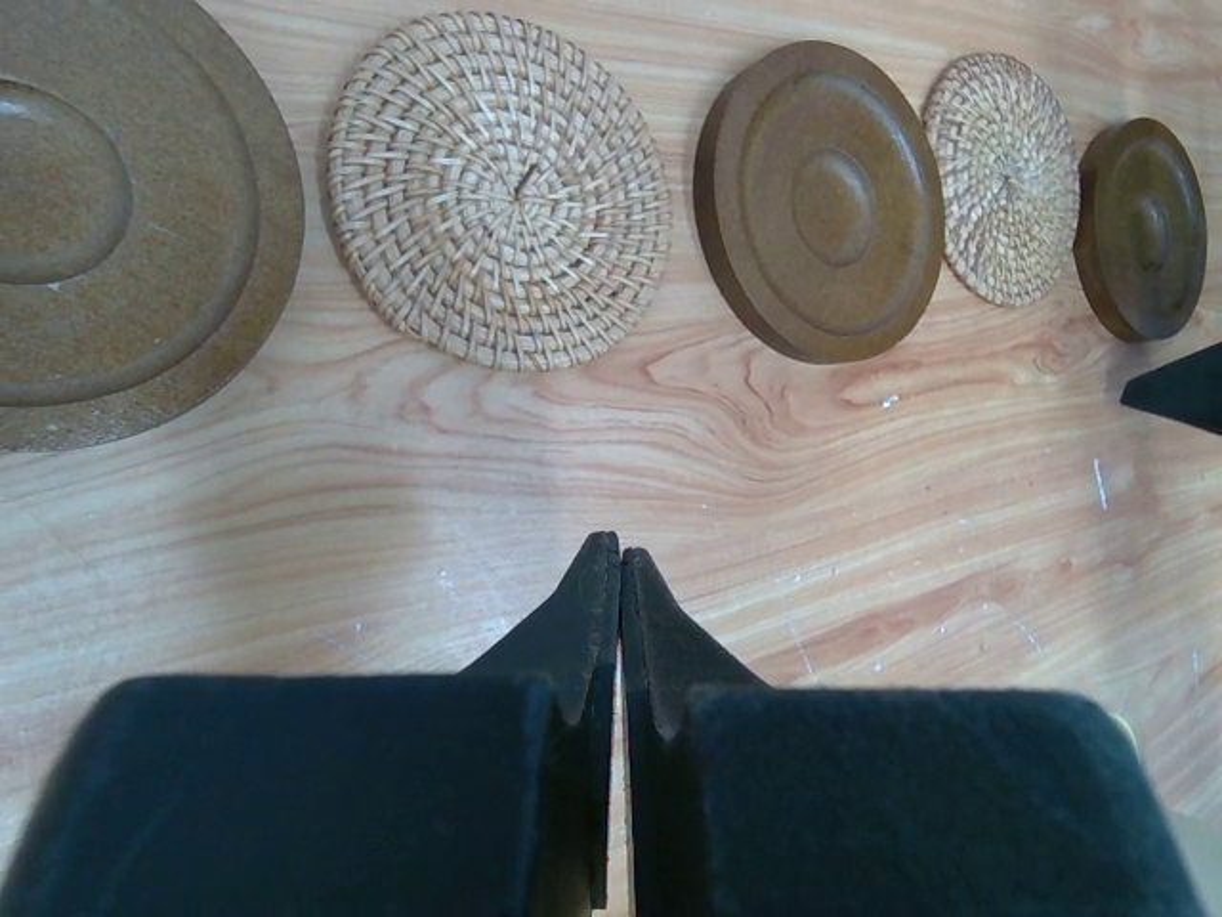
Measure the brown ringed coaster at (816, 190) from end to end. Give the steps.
Physical span ~ 10.7 cm
Edges: (791, 44), (844, 360)
Span in pixels = sqrt((844 - 791)**2 + (360 - 44)**2) = 320 px
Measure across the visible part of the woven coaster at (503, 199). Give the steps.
Physical span ~ 9.7 cm
Edges: (331, 191), (667, 191)
Span in pixels = 667 - 331 = 336 px
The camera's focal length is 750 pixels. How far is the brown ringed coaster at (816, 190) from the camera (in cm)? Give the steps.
Depth = focal length * physical span / span in pixels = 750 * 10.7 / 320 = 25.1 cm
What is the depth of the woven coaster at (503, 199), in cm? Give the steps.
Depth = focal length * physical span / span in pixels = 750 * 9.7 / 336 = 21.7 cm
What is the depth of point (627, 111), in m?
0.220
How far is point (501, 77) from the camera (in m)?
0.203
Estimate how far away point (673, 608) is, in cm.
10.6
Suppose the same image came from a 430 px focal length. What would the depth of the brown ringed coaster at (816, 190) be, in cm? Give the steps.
Depth = focal length * physical span / span in pixels = 430 * 10.7 / 320 = 14.4 cm
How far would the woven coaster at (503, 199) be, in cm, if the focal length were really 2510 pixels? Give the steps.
Depth = focal length * physical span / span in pixels = 2510 * 9.7 / 336 = 72.5 cm
